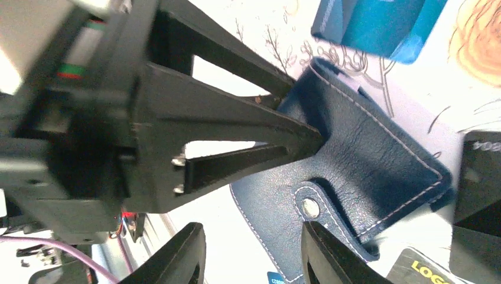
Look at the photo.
Q1. Robot self-check: advance 3cm in gripper direction; still short of the navy leather card holder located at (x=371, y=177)? (Y/N)
A1. N

Q2. What's the vertical misalignment between the gripper heading and the navy leather card holder, seen in the wrist cam?
A2. up by 1.6cm

Q3. how far is the hand from the black card located at (x=415, y=270) at the finger tips
A3. 7.1cm

